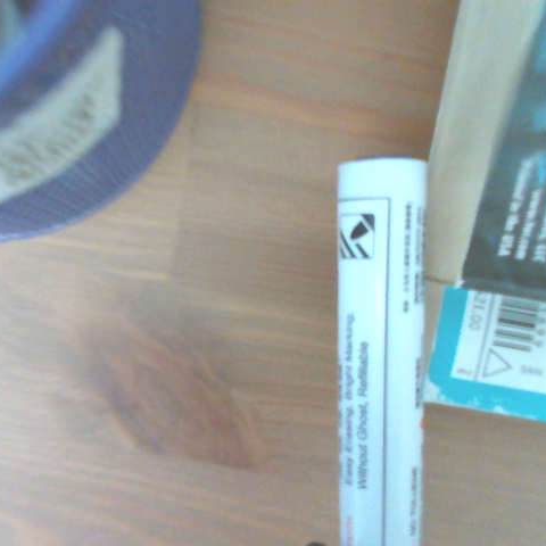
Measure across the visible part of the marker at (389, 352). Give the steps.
Real span ~ 1.5 cm
Edge pixels: (338, 352), (421, 352)
Apparent span = 421 - 338 = 83 px
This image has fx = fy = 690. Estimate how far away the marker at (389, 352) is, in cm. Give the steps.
Depth = focal length * real span / apparent span = 690 * 1.5 / 83 = 12.5 cm
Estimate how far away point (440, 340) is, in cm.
15.7
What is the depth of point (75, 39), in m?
0.082
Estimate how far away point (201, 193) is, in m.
0.178
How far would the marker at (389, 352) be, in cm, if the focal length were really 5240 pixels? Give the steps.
Depth = focal length * real span / apparent span = 5240 * 1.5 / 83 = 94.7 cm
